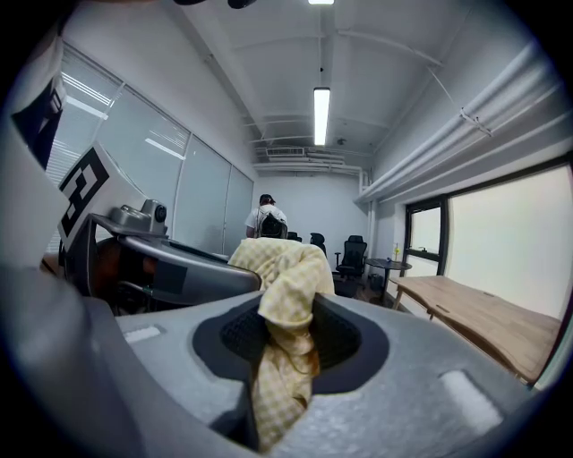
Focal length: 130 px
Query: Tell which is farther away: point [262, 182] or point [378, 264].
(A) point [378, 264] (B) point [262, 182]
Result: (B)
Query: Tell me how far it is between point [344, 251] and point [378, 264].
(A) 2.48 m (B) 1.27 m
Result: (B)
Query: Checking: how far is point [210, 223] from point [320, 172]?
(A) 3.20 m (B) 1.17 m (C) 1.93 m
Result: (A)
Query: Please tell me the depth of point [401, 246] as seen from the camera.
(A) 1.33 m (B) 2.35 m (C) 0.43 m (D) 0.76 m
Result: (B)
Query: Tell me whether point [328, 204] is closer to the camera than point [210, 223].
(A) Yes (B) No
Result: (B)
Query: Let me know whether point [344, 251] is farther from the camera than 1 m.
(A) Yes (B) No
Result: (A)
